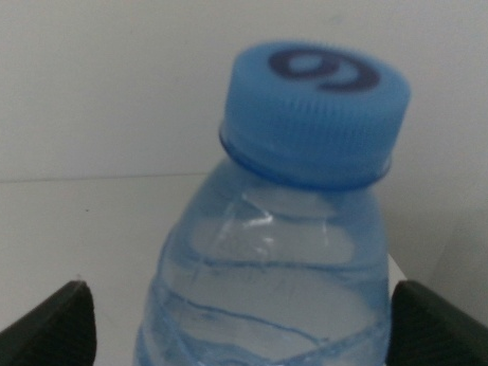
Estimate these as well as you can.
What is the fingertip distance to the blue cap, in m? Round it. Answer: 0.24
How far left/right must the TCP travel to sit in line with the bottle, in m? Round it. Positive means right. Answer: +0.07
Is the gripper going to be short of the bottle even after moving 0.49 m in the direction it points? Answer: no
